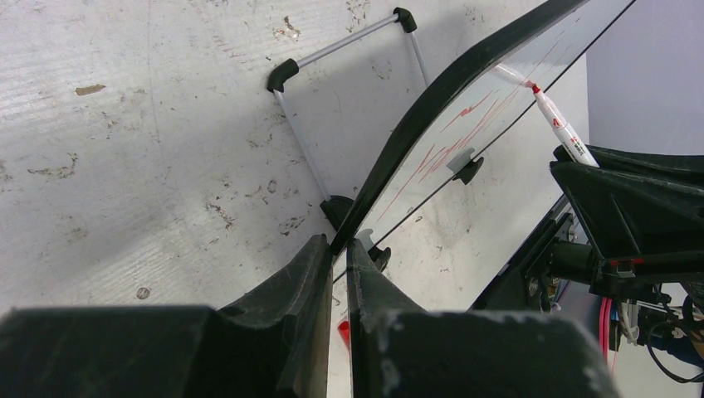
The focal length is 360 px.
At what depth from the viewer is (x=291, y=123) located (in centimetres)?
24.8

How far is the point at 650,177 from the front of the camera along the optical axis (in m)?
0.227

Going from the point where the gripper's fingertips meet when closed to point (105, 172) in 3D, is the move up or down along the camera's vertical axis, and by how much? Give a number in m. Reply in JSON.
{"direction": "up", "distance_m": 0.033}

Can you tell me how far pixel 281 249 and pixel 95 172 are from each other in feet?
0.396

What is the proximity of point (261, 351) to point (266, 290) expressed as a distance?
41 millimetres

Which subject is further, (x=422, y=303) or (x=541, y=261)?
(x=541, y=261)

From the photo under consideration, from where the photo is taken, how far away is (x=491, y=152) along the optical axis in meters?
0.434

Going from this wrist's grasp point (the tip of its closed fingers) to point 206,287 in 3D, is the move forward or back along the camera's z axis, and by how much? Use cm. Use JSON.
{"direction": "forward", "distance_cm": 7.3}

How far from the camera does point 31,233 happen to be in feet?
0.540

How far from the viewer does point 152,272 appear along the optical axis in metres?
0.201

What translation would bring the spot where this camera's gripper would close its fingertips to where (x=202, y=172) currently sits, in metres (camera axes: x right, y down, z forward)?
(-0.083, -0.035, 0.063)

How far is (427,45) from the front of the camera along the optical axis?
33.4cm

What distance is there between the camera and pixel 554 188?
23.01 inches

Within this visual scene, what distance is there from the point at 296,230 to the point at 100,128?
0.133 m

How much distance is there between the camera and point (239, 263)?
0.235 meters

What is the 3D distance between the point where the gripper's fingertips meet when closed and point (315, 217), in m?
0.124

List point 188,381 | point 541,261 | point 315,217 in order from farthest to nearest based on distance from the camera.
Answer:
point 541,261 > point 315,217 > point 188,381

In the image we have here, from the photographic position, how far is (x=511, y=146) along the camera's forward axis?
18.48 inches

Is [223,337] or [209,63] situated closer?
[223,337]

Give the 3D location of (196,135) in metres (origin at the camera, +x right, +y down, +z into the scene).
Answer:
(-0.089, -0.040, 0.208)

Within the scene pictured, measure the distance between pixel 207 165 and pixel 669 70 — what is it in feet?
2.543

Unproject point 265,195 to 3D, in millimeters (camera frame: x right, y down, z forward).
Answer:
(-57, -6, 242)

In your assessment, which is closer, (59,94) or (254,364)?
(254,364)

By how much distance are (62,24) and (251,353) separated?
0.195 meters

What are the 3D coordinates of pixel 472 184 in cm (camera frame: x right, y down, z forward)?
(14.2, -2.2, 41.6)

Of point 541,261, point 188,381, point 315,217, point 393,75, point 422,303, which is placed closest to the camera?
point 188,381

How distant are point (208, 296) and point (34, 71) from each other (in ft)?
0.473
